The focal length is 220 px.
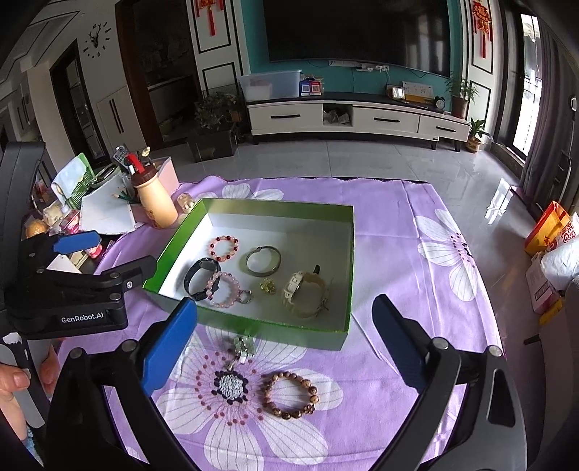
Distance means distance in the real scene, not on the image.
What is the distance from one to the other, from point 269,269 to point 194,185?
0.37 metres

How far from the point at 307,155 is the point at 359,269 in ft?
4.68

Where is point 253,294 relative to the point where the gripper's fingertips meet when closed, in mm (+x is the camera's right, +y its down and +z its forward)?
(-51, 52, 198)

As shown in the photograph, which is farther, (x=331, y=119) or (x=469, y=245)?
(x=331, y=119)

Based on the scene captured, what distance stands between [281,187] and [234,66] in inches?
70.62

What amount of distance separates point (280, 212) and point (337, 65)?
187.8 centimetres

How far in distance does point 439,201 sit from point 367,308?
349 mm

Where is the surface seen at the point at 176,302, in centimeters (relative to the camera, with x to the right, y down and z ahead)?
(-14.0, 8.4, 25.1)

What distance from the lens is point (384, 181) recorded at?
51.6cm

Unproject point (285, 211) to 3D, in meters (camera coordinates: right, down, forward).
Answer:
(-0.002, -0.042, 0.376)

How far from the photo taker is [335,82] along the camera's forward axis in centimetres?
161.0

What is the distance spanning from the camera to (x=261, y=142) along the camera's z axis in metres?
1.86

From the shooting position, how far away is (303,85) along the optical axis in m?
1.50

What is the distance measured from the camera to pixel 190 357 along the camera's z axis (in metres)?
0.26

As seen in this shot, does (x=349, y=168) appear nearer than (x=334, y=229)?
No

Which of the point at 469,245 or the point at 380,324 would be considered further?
the point at 469,245

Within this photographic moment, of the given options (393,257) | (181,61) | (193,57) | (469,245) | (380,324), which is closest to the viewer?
(380,324)

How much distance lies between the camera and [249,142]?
188.0cm

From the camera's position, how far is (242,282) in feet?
1.13

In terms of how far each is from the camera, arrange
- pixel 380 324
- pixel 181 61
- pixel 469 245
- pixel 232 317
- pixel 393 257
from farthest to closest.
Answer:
pixel 181 61, pixel 469 245, pixel 393 257, pixel 232 317, pixel 380 324

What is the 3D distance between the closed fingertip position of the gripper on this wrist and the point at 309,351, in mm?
175

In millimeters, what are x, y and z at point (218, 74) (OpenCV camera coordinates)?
(-623, -1493, 1590)

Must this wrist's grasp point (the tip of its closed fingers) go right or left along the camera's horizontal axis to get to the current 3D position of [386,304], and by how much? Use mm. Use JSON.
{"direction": "right", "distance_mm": 46}

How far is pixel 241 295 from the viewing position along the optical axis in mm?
326

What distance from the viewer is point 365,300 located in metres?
0.30

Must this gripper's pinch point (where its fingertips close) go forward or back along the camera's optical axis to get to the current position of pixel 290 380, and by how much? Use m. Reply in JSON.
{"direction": "forward", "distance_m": 0.106}

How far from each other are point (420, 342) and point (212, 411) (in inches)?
10.57
